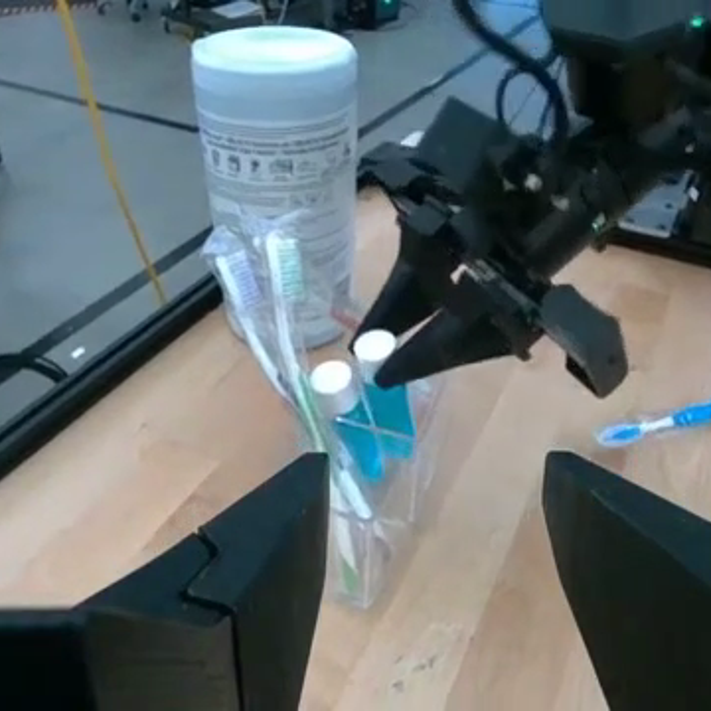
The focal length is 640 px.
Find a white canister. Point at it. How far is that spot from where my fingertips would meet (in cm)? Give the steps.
Where the fingertips would meet: at (433, 474), depth: about 11.0 cm
White canister: at (275, 72), depth: about 37.4 cm
Forward = object depth - fingertip depth = 37.4 - 11.0 = 26.4 cm
Right of the fingertips: about -6.8 cm
Down from the fingertips: about -18.9 cm
Straight-line distance = sqrt(forward^2 + right^2 + down^2) = sqrt(26.4^2 + (-6.8)^2 + (-18.9)^2) = 33.2 cm
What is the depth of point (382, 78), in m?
3.743
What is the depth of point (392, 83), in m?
3.650
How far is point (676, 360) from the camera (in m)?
0.504
